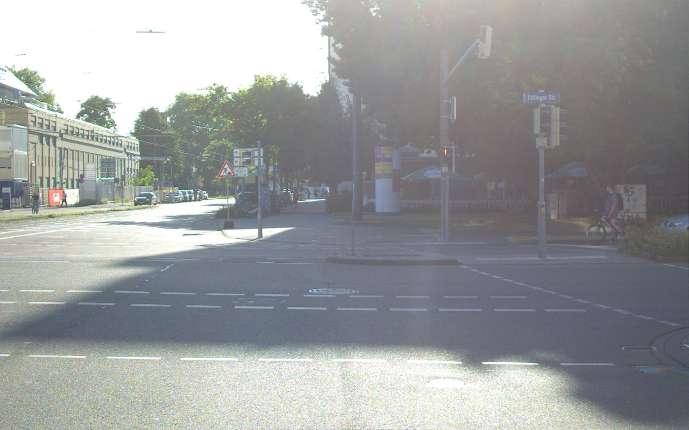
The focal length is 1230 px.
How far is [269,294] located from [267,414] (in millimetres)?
9707

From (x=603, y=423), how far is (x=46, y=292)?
37.5 ft

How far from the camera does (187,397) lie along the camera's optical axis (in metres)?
9.34

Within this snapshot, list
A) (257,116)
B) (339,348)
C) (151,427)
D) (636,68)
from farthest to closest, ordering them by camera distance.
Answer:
(257,116)
(636,68)
(339,348)
(151,427)

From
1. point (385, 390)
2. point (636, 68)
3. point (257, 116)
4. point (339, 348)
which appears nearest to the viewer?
point (385, 390)

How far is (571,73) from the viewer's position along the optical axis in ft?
141

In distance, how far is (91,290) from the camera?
733 inches

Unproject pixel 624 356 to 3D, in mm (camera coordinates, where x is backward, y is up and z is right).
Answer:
(-12318, -1448, 2829)

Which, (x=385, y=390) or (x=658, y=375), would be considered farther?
(x=658, y=375)

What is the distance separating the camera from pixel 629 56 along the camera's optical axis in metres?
41.7

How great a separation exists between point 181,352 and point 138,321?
2.72 meters

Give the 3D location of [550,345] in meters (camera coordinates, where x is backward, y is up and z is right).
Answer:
(-13.15, -1.43, 2.23)

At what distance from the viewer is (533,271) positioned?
22866mm

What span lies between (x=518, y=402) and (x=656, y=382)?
5.67 feet

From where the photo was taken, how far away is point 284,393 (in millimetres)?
9650

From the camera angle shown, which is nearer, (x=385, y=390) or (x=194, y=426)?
(x=194, y=426)

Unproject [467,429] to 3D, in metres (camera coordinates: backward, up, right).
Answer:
(-8.35, -1.48, 0.85)

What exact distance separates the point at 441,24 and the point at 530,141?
740cm

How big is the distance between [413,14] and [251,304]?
33191mm

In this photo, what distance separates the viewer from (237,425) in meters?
8.28

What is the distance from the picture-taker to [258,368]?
1098cm

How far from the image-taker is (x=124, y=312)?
15537 millimetres
